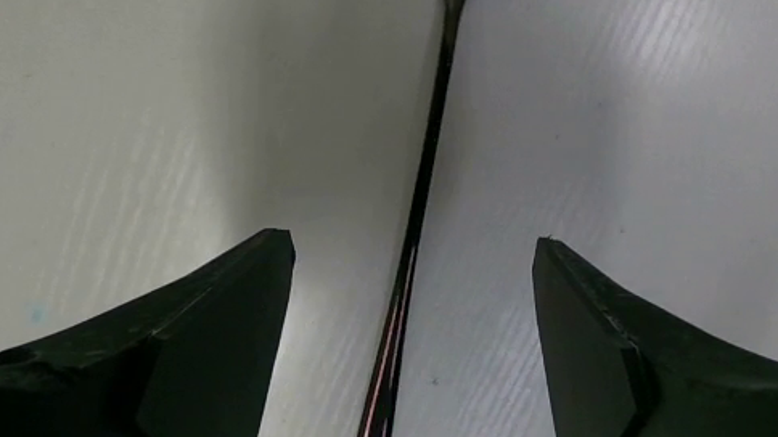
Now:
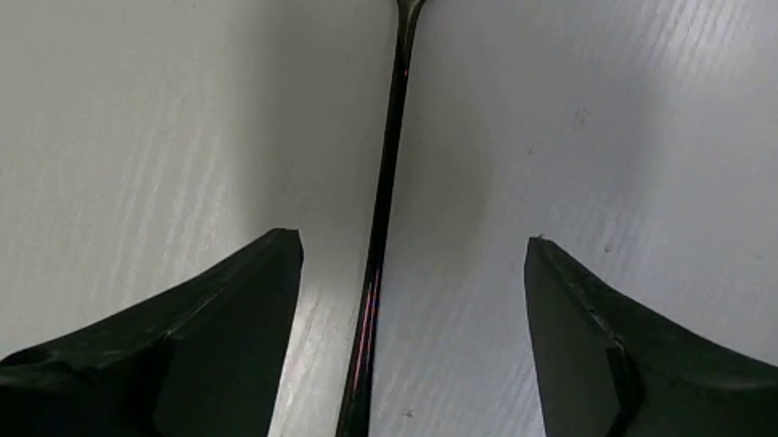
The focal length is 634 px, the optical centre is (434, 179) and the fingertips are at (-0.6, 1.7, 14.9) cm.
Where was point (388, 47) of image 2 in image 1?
[431, 40]
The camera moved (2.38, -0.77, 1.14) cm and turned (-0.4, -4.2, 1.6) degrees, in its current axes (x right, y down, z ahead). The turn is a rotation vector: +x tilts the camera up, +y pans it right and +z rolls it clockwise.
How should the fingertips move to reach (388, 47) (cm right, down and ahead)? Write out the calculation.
Match in image 1: (431, 40)
Lens distortion: small
Without the rotation = (431, 40) rotated by (0.4, 4.2, -1.6) degrees = (474, 35)
Disparity in x = 474 - 388 = 86 px
Pixels from centre = 474 - 434 = 40 px
Depth = (focal length * move right - pixels from centre * move ahead) / disparity = (634 * 2.38 - 40 * 1.14) / 86 = (1508.92 - 45.6) / 86 = 1463.32 / 86 = 17.0 cm
Right of the camera = (x - centre x) * depth / focal length = (388 - 434) * 17.0 / 634 = -1.2 cm
Down from the camera = (y - centre y) * depth / focal length = (47 - 179) * 17.0 / 634 = -3.5 cm
Offset = (right, down, depth) - fingertips = (-1.2, -3.5, 17.0) - (-0.6, 1.7, 14.9) = (-0.6, -5.2, 2.1) cm
Between the fingers? no
